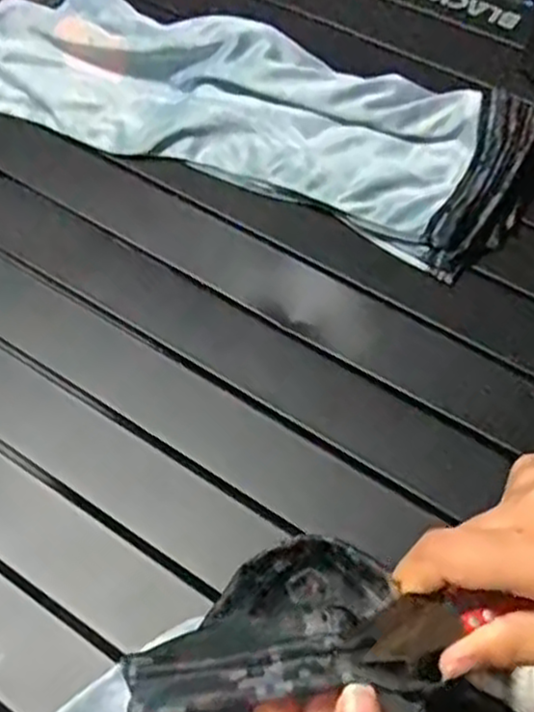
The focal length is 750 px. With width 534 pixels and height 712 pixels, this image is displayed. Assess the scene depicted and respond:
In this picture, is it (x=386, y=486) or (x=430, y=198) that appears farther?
(x=430, y=198)

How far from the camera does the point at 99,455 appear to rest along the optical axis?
483 mm

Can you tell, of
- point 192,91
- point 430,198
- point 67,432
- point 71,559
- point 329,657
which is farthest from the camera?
point 192,91

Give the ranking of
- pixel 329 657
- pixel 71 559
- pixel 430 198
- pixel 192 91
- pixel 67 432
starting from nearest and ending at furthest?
pixel 329 657 → pixel 71 559 → pixel 67 432 → pixel 430 198 → pixel 192 91

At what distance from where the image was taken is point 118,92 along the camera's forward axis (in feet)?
2.134

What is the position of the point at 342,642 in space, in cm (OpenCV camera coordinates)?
(2.6, 9.9, 25.5)

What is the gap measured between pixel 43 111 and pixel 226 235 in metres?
0.199

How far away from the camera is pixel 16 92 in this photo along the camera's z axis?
2.120 ft

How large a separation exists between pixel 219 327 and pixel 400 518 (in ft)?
0.606

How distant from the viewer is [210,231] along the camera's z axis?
1.910ft

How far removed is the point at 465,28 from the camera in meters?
0.684

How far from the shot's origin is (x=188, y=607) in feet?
1.420

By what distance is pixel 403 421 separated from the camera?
48.3 cm

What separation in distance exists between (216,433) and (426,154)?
263 mm

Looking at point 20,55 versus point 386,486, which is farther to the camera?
point 20,55

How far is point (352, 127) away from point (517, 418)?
25.2cm

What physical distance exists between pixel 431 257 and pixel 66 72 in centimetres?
35.3

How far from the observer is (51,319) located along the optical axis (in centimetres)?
53.9

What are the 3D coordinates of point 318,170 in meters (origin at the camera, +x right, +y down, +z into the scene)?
(0.038, -0.137, 0.565)

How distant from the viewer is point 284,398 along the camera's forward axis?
499mm

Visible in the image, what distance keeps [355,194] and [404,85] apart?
0.101m

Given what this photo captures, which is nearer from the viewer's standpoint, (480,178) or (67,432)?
(67,432)

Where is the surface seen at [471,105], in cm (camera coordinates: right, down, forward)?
(15.2, -18.5, 57.0)
